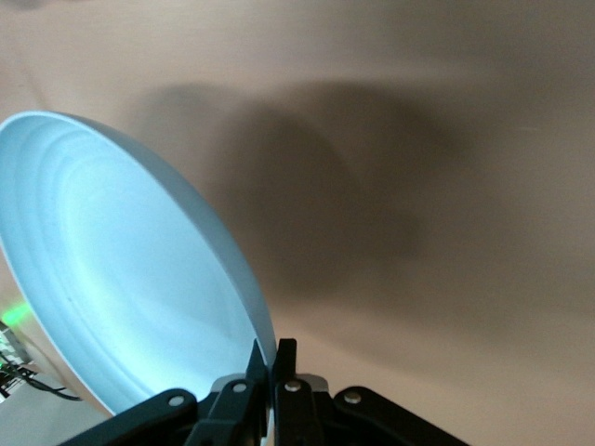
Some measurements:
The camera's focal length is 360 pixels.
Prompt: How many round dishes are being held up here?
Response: Just one.

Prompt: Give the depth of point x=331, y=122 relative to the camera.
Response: About 7.5 inches.

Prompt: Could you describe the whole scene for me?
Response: A light blue, shallow round dish is tilted on its side with its rim pinched between black gripper fingers. Behind it is a plain beige surface with soft, overlapping shadows. At the left edge there is a small green glow near some dark wires and what looks like electronics.

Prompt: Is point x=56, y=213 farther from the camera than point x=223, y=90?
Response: Nope.

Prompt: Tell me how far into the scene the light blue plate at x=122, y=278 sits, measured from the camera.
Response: About 7.8 inches.

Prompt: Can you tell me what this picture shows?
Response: A black gripper is holding a light blue round dish by its rim above a plain beige surface.

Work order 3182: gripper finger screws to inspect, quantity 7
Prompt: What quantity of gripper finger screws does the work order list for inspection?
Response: The work order lists 7 screws for inspection.

